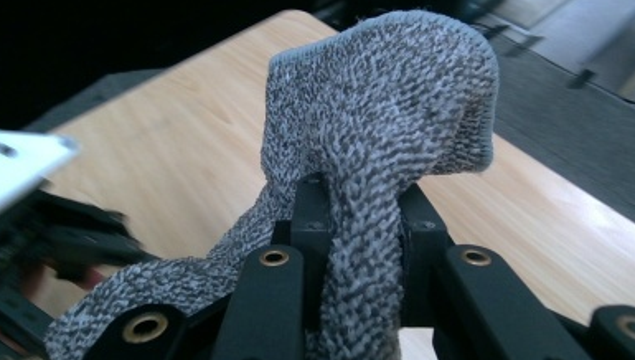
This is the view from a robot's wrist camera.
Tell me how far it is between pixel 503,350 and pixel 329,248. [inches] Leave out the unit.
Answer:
1.5
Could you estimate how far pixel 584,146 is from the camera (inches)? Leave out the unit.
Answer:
45.2
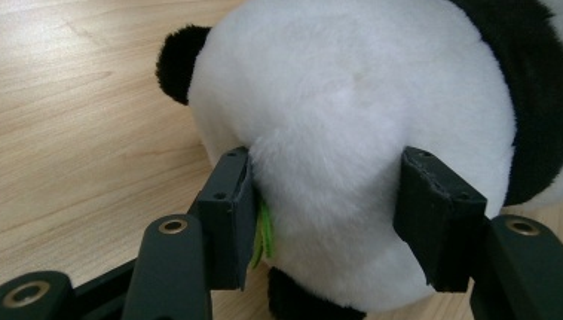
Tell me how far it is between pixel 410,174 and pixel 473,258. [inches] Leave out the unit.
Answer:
0.9
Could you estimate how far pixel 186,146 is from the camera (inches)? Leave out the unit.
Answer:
7.0
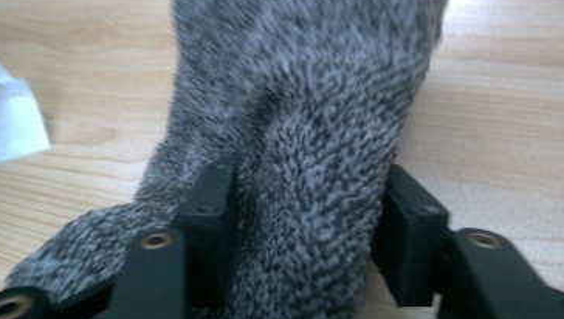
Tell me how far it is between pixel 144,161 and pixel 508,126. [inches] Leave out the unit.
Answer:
5.8
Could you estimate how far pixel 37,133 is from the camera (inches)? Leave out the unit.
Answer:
6.6
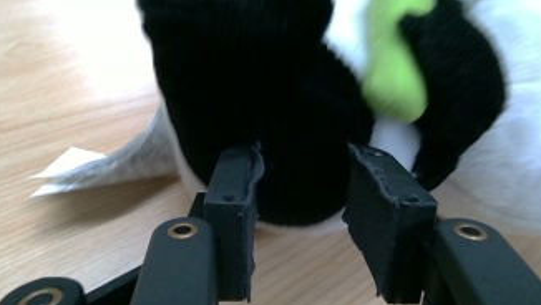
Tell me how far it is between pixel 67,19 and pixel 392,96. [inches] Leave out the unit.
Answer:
8.9
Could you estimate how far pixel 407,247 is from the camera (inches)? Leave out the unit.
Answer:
3.0
